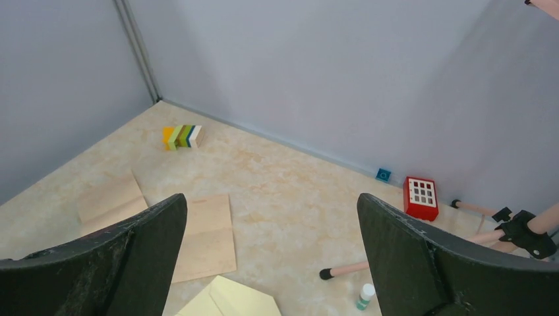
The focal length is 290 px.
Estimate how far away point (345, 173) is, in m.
0.744
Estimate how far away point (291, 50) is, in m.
0.667
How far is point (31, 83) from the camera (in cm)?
71.2
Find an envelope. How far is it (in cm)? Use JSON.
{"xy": [226, 299], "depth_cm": 52.4}
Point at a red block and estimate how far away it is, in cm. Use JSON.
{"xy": [420, 192], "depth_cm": 65.3}
